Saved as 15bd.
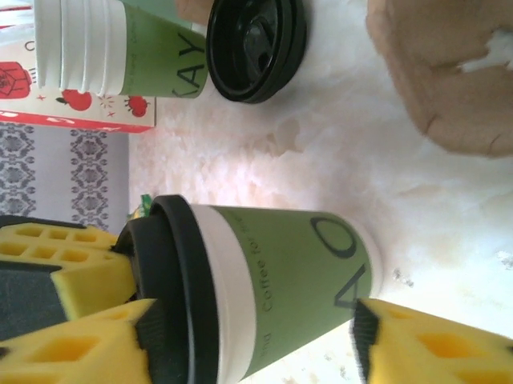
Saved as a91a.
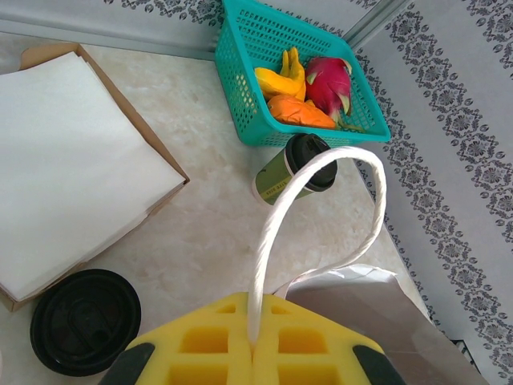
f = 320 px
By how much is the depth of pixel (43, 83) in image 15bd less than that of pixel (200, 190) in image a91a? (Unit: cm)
19.4 centimetres
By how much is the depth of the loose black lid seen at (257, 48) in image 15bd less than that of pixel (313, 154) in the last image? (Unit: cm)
20.7 centimetres
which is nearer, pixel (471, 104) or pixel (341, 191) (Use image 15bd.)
pixel (471, 104)
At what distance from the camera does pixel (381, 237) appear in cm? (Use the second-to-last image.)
17.5 centimetres
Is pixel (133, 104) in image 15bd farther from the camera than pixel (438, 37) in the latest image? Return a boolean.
false
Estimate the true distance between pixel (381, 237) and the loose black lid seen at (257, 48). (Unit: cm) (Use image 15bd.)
16.0 centimetres
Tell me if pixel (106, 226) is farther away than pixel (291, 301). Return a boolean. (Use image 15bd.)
true
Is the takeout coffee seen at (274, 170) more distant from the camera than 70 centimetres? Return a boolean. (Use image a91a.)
false
